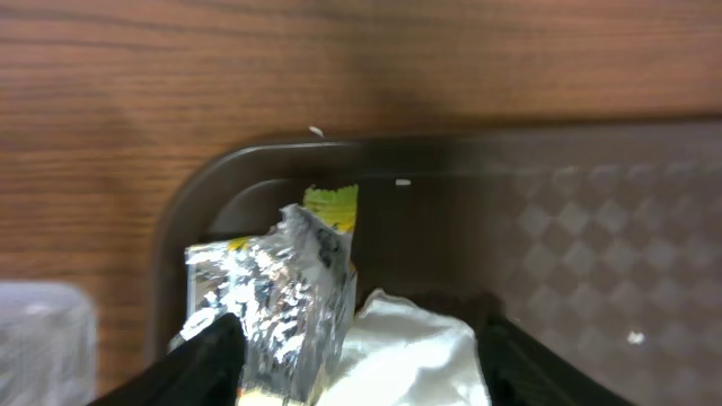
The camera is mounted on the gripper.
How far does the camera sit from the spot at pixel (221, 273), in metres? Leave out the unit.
0.141

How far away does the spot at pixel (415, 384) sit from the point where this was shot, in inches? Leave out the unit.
5.2

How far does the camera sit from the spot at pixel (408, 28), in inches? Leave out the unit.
7.2

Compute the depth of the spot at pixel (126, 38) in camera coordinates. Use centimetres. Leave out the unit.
18.2

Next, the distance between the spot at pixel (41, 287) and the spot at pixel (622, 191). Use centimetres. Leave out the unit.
24.5

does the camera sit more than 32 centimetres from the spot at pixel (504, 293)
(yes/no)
no

